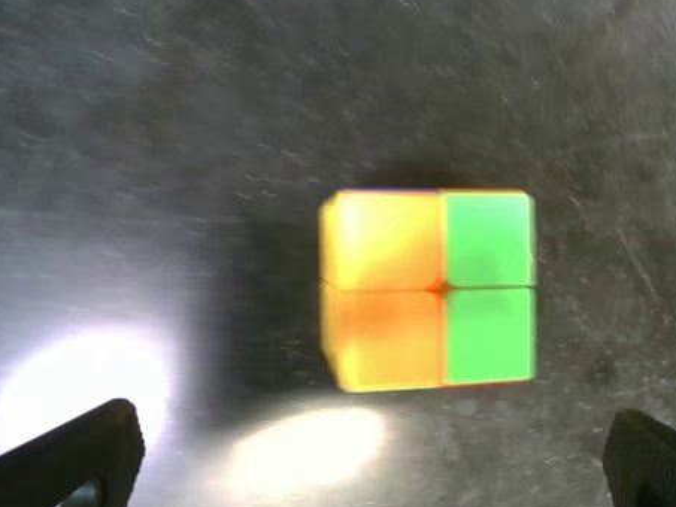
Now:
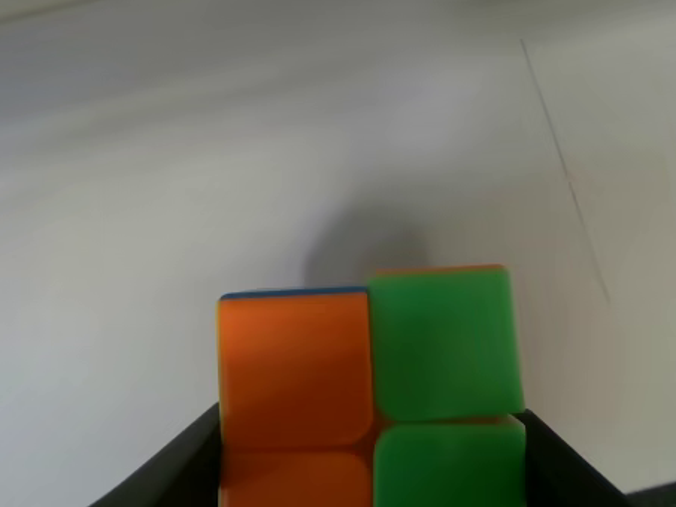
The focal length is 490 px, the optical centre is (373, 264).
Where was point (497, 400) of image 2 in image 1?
moved
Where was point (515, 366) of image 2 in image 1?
moved
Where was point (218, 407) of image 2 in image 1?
on the gripper
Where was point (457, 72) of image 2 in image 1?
out of view
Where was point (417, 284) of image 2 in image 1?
moved
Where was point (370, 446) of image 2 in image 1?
moved
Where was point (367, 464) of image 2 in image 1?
moved
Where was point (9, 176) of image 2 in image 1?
out of view
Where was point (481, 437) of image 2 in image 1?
moved
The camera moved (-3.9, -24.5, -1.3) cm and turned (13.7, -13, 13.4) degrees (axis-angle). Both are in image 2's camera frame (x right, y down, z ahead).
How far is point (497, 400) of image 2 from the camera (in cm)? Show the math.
In image 1: it moved, so can't triangulate
Estimated depth ≈ 9.0 cm
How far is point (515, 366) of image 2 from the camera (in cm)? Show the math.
In image 1: it moved, so can't triangulate
Estimated depth ≈ 9.1 cm
